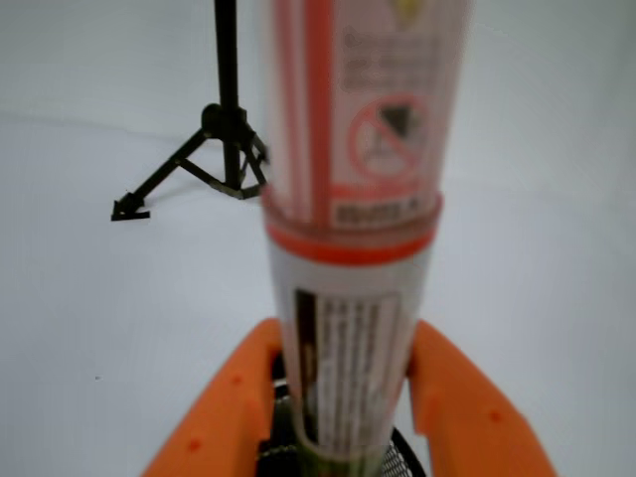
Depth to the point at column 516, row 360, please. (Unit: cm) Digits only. 28.5
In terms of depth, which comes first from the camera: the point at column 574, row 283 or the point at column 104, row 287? point at column 104, row 287
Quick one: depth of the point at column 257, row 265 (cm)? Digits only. 30.7
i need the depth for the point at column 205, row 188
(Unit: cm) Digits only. 36.2
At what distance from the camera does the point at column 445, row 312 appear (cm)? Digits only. 30.6
